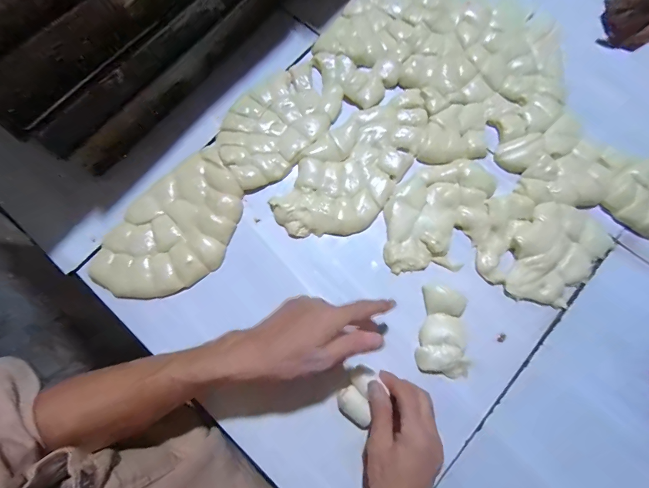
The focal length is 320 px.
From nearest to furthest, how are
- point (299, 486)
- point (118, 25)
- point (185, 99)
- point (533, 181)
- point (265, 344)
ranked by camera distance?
point (265, 344)
point (118, 25)
point (299, 486)
point (533, 181)
point (185, 99)

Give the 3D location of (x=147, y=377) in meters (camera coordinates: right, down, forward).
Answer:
(-0.159, 0.120, 0.286)

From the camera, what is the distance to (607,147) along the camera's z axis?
429 millimetres

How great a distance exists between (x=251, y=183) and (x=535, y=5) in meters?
0.512

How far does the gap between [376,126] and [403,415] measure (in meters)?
0.363

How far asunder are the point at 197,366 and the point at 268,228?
19.7 cm

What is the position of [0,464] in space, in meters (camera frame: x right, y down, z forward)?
(-0.240, 0.163, 0.236)

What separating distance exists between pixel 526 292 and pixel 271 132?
394mm

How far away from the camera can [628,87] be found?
46.2 cm

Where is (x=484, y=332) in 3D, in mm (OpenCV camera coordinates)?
(200, 110, 399)

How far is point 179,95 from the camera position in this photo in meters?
0.471

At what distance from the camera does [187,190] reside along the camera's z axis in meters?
0.425

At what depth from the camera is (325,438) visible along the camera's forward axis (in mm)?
409

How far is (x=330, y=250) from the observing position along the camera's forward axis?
1.400 ft

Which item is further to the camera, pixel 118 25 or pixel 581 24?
pixel 581 24

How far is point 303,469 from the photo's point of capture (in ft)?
1.278

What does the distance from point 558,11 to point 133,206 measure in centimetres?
68.6

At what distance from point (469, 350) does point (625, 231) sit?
25.5cm

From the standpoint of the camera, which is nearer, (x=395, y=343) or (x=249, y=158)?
(x=395, y=343)

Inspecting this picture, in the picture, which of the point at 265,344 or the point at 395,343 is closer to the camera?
the point at 265,344

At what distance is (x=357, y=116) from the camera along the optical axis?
0.457 metres

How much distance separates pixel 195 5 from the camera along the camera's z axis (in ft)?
1.290

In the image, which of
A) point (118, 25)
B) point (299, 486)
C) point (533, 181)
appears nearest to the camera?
point (118, 25)
